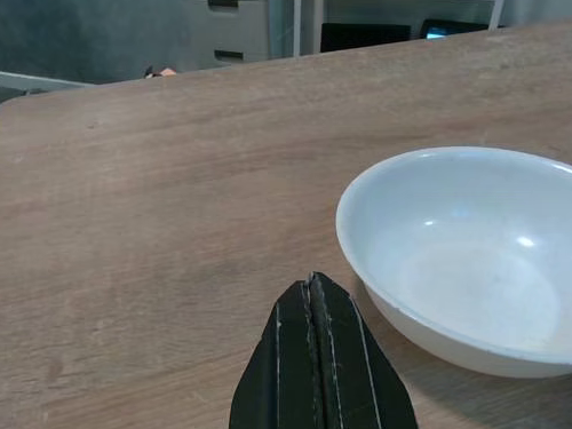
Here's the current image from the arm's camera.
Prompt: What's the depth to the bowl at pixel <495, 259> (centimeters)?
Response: approximately 25.5 cm

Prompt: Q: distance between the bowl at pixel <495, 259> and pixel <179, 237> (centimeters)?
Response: approximately 18.3 cm

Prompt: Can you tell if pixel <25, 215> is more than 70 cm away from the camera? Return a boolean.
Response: false

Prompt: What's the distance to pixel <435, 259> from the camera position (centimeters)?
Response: approximately 25.6 cm

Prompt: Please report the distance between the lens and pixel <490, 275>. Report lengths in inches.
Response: approximately 9.7 in

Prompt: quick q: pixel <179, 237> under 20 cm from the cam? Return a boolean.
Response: false

